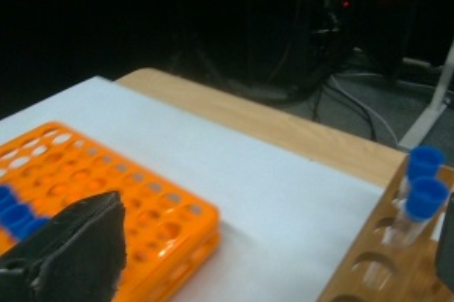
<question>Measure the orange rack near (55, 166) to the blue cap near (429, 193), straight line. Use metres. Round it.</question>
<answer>Close to 0.30 m.</answer>
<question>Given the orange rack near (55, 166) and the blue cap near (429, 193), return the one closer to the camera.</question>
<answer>Looks like the blue cap.</answer>
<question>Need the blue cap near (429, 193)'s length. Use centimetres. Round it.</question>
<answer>close to 2 cm</answer>
